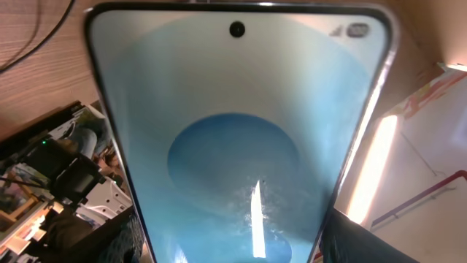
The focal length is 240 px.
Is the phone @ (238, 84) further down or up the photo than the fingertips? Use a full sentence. In the photo, the phone @ (238, 84) appears further up.
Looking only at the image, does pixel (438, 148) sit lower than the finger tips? No.
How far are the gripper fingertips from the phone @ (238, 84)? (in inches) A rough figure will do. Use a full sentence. The Euclidean distance from the gripper fingertips to the phone @ (238, 84) is 2 in.
